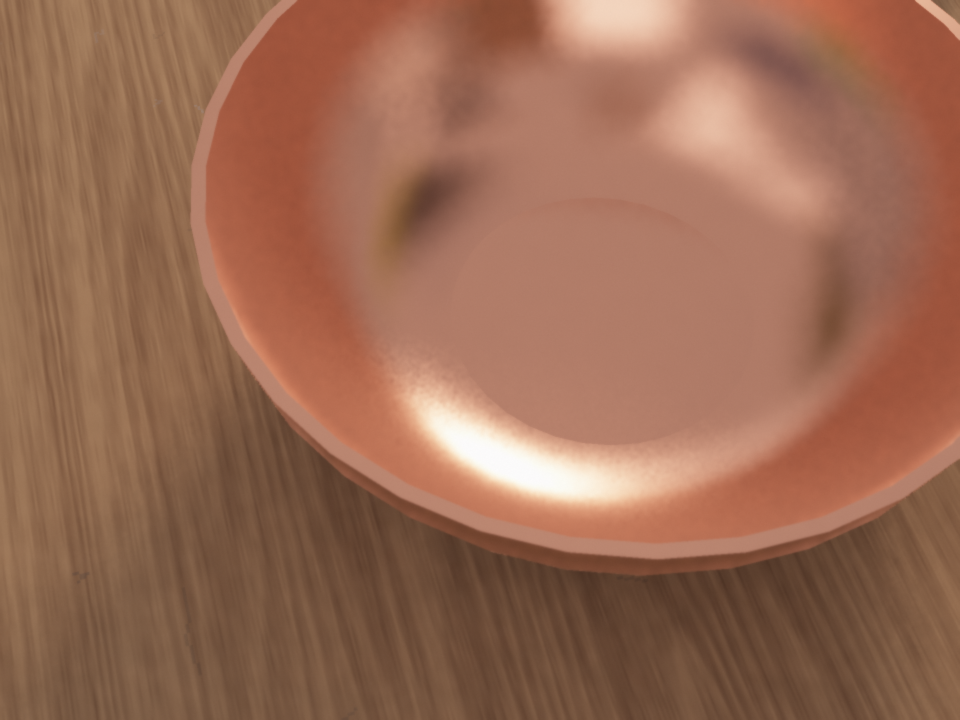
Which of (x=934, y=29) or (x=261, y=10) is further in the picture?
(x=261, y=10)

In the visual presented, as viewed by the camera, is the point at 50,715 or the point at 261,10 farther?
the point at 261,10

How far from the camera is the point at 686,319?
343 mm

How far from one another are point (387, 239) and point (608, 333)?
2.29 inches

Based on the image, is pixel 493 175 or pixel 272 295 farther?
pixel 493 175

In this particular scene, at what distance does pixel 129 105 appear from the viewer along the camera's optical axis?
384mm

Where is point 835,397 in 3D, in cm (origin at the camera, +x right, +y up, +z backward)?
(8.0, -0.8, -32.3)

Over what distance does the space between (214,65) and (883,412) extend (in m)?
0.202

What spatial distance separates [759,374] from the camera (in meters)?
0.334

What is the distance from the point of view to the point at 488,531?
0.828 feet

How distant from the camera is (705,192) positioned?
1.193 ft

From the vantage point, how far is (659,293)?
0.348 m

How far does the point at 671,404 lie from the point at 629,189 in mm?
64

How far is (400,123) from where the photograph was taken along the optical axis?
356mm

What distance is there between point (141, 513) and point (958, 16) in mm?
265

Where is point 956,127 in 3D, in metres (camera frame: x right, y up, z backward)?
(0.109, 0.053, -0.328)

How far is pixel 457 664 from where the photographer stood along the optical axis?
298mm
